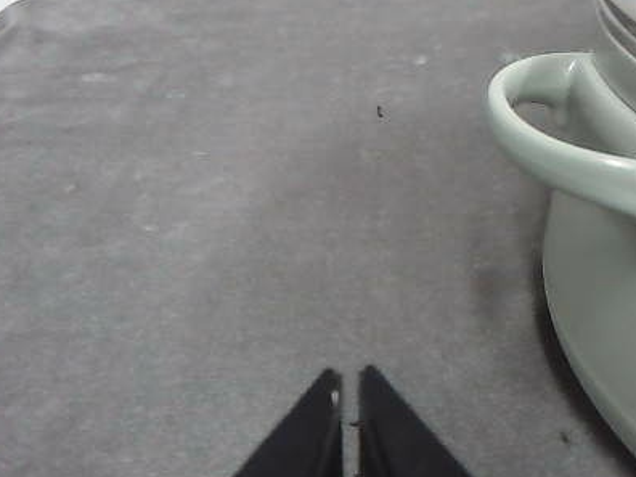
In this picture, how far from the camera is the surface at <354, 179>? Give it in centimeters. ~40.5 cm
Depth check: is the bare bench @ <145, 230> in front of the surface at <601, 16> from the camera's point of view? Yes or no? No
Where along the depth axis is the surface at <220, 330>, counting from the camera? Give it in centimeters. ~31.5 cm
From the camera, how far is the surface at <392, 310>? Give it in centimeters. ~31.6 cm
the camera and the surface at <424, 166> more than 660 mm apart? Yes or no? No
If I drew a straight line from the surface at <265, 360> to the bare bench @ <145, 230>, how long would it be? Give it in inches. ~4.7 in
